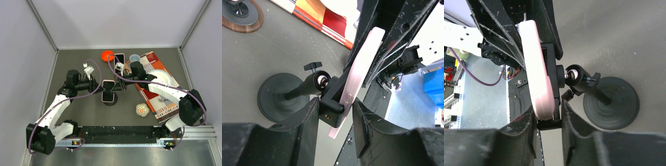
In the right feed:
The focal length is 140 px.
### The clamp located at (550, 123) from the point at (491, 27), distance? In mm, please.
122 millimeters

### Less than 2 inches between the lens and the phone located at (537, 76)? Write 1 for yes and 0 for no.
0

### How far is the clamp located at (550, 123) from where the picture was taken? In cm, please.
12.1 centimeters

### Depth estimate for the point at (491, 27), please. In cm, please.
15.0 centimeters

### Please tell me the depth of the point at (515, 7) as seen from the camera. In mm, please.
164 millimeters

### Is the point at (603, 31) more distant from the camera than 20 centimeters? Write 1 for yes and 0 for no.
1

